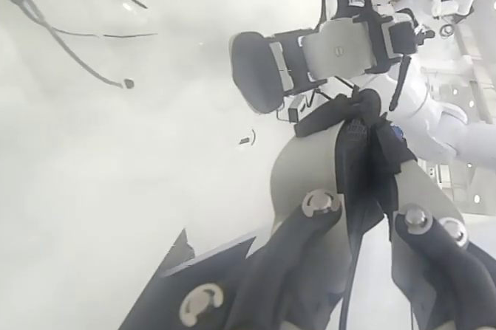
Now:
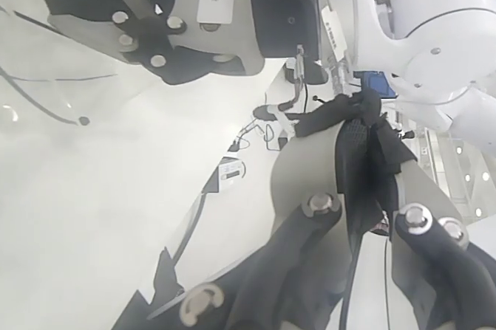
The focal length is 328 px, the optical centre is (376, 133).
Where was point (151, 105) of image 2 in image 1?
[187, 70]
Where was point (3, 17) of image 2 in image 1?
out of view
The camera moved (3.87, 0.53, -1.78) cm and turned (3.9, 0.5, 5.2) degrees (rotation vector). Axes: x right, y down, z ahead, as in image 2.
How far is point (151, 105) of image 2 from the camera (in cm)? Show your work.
In image 1: (187, 70)
Lens distortion: small
Corrected for the turn = (187, 70) rotated by (-3.9, -0.5, -5.2) degrees = (181, 110)
Disparity in x = 181 - 151 = 30 px
Pixels from centre = 181 - 376 = -195 px
Depth = (focal length * move right - pixels from centre * move ahead) / disparity = (328 * 3.87 - (-195) * (-1.78)) / 30 = (1269.36 - 347.1) / 30 = 922.26 / 30 = 30.7 cm
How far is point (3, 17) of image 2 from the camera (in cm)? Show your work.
In image 1: out of view, so can't triangulate
Depth ~ 19.5 cm
